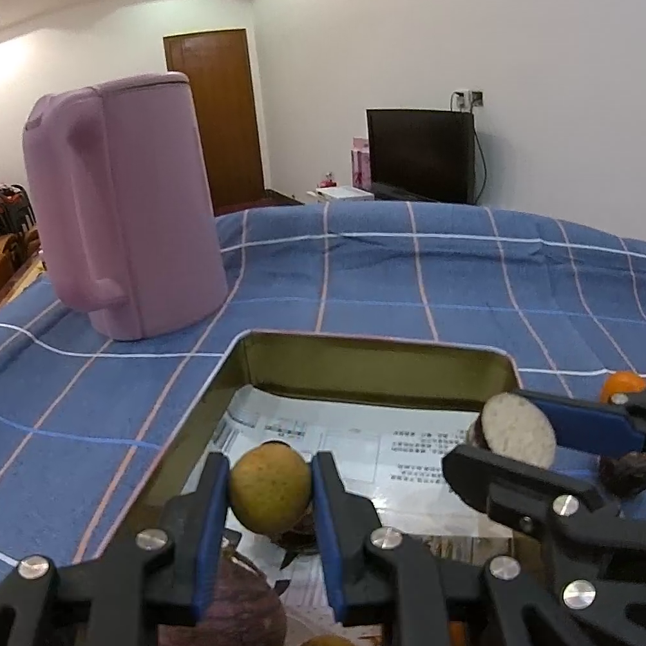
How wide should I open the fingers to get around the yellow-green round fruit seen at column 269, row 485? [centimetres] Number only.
2.6

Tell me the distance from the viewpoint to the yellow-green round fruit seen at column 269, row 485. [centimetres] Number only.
10.6

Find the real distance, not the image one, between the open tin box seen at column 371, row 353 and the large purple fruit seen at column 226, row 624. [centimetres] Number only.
15.3

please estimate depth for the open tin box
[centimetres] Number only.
20.6

